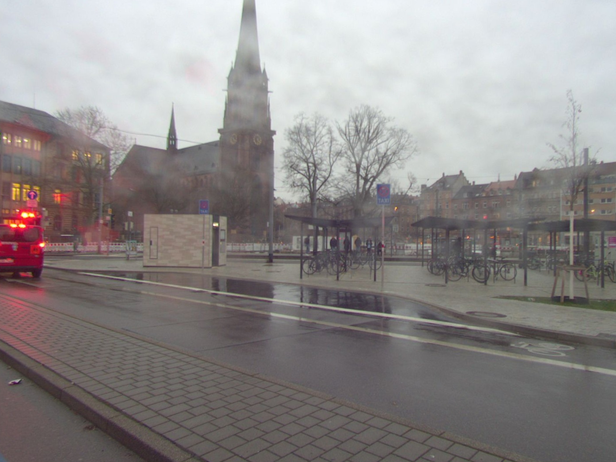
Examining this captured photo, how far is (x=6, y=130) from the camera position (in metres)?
73.8

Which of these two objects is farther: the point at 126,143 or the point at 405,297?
the point at 126,143

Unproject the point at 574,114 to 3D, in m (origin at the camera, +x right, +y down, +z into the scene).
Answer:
(7.67, -3.25, 12.30)

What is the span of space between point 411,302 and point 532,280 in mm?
10219

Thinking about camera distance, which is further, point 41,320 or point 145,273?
point 145,273

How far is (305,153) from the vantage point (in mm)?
64037

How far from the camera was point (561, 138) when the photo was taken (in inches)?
490

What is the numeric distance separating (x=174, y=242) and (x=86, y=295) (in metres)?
11.7

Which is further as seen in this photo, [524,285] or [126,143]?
[126,143]

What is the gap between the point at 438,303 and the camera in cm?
1068

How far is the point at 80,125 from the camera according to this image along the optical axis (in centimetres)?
6645

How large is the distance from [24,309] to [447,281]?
13675mm

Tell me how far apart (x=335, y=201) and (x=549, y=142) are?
48174 mm

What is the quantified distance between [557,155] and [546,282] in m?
7.13

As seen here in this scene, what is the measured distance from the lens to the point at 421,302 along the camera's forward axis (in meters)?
10.8

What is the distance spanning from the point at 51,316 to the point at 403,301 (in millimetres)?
7724

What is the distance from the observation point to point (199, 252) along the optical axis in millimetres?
23505

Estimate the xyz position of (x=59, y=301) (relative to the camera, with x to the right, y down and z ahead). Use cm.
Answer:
(-587, 162, 1073)

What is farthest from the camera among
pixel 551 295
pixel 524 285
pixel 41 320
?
pixel 524 285

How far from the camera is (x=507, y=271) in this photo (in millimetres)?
18554

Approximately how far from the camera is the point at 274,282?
628 inches

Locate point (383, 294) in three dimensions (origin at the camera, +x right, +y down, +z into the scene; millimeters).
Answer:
(2198, 1782, 12625)

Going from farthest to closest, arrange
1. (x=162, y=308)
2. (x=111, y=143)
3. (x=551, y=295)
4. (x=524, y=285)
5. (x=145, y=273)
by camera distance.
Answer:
(x=111, y=143), (x=162, y=308), (x=145, y=273), (x=524, y=285), (x=551, y=295)
